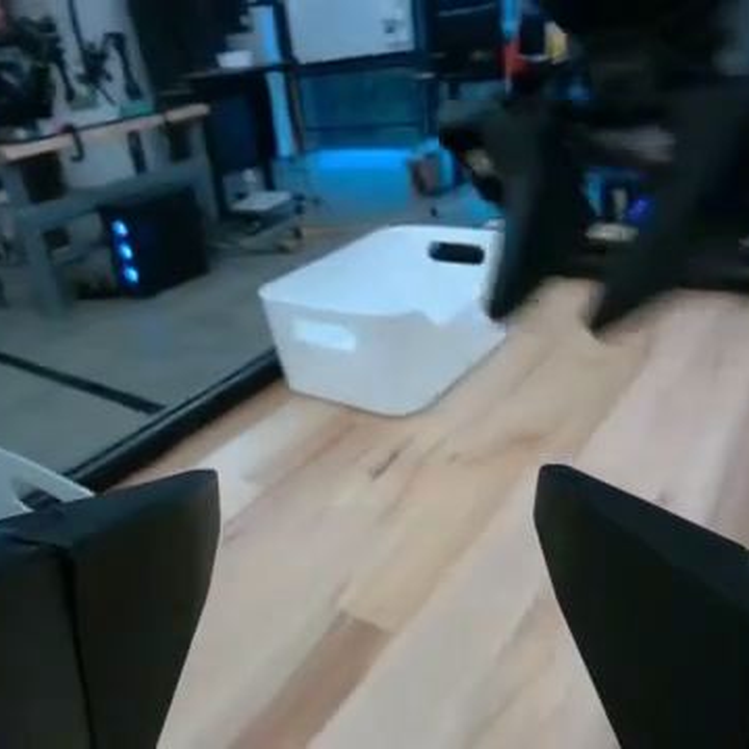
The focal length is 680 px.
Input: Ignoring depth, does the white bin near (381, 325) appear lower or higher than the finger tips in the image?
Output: higher
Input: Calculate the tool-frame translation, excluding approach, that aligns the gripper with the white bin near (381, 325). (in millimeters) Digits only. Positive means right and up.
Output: 34, -62
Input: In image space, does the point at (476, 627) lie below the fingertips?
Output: yes
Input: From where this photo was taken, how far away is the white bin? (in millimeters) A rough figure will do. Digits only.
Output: 444
